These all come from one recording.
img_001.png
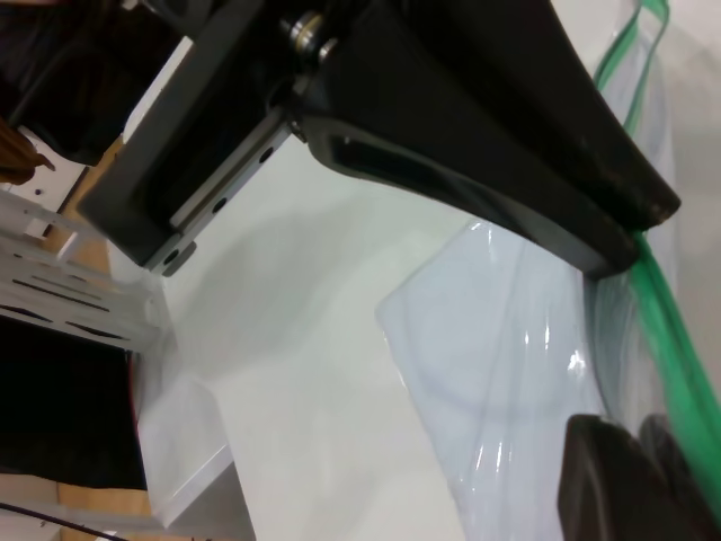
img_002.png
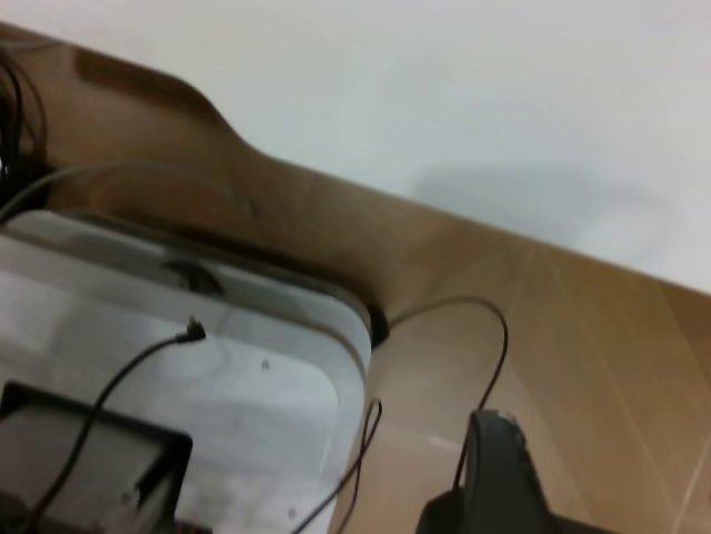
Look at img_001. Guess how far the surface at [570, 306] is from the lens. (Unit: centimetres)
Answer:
33.1
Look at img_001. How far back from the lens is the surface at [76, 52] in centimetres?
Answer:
151.1
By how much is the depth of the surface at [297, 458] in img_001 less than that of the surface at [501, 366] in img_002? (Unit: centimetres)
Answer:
70.5
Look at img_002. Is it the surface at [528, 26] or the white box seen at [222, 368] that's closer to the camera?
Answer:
surface at [528, 26]
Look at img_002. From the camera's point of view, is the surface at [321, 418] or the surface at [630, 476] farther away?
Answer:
surface at [630, 476]
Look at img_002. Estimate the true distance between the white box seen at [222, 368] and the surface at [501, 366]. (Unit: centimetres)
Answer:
62.3
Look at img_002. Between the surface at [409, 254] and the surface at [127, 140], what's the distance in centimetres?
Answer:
50.4
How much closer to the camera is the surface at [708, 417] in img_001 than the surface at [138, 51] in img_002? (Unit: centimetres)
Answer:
25.3
